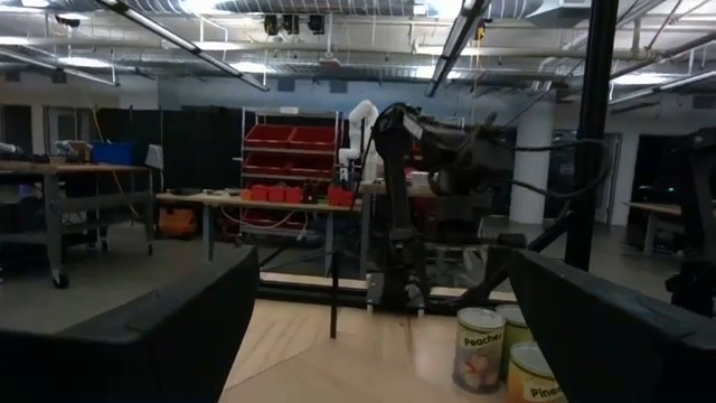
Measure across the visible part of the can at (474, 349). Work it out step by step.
Actual span ~ 6.3 cm
Endpoints: (456, 348), (502, 352)
Apparent span = sqrt((502 - 456)**2 + (352 - 348)**2) = 46 px
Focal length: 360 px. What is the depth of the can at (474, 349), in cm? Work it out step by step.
Depth = focal length * actual span / apparent span = 360 * 6.3 / 46 = 49.3 cm
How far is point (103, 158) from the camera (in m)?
3.646
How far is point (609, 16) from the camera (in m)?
0.679
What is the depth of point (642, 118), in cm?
506.3
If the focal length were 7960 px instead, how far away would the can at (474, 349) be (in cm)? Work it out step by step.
Depth = focal length * actual span / apparent span = 7960 * 6.3 / 46 = 1090.2 cm
